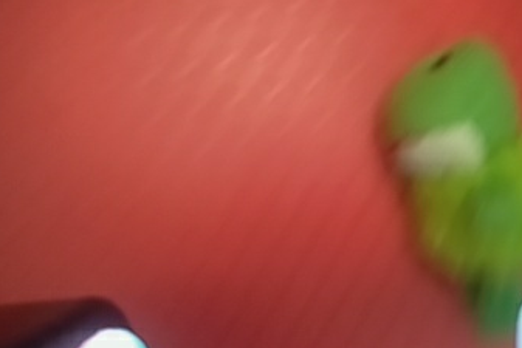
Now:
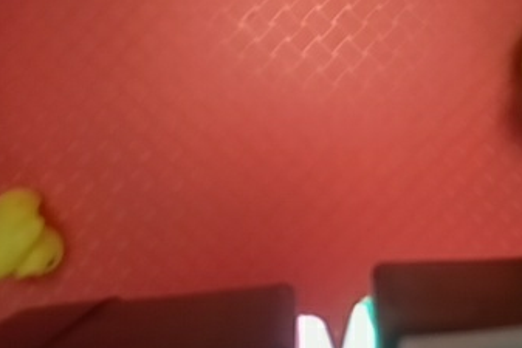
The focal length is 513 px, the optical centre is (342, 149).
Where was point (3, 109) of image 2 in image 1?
out of view
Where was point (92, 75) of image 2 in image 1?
out of view
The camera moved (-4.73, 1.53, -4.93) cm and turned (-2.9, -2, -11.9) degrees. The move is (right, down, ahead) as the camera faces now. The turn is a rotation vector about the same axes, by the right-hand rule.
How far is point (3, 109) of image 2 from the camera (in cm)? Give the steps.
Match in image 1: out of view, so can't triangulate
Depth by eye ≈ 19.5 cm
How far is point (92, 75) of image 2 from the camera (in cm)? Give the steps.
Match in image 1: out of view, so can't triangulate
Depth by eye ≈ 19.5 cm
